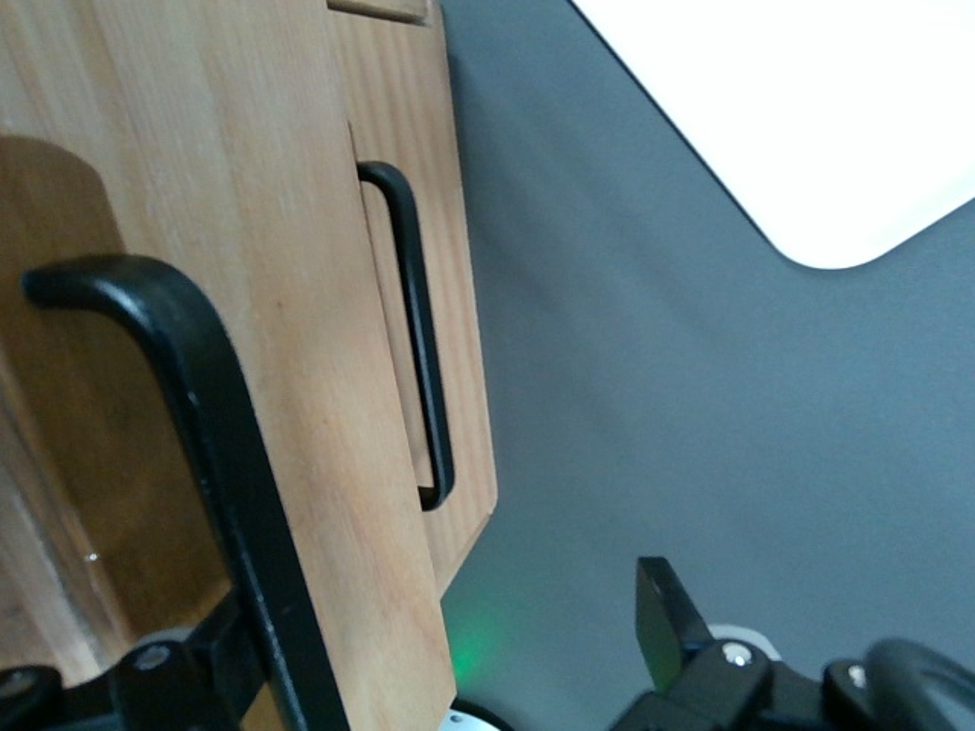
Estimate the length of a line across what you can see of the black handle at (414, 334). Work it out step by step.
Real size ≈ 15.9 cm
Endpoints: (381, 161), (446, 498)
Apparent size = √((446 − 381)² + (498 − 161)²) = 343 px
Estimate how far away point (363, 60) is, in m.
0.257
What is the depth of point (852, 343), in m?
0.312
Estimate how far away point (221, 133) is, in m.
0.135
